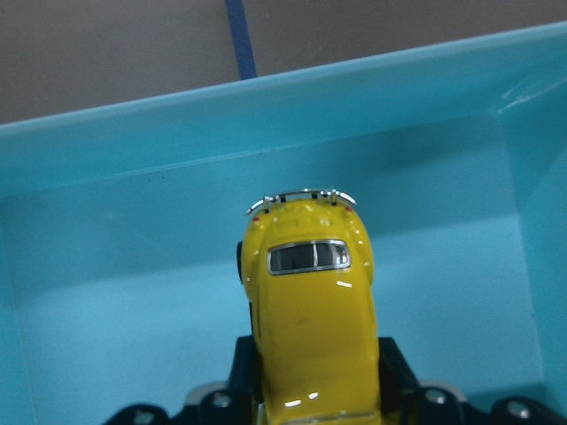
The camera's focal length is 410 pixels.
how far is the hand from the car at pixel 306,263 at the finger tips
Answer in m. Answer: About 0.049 meters.
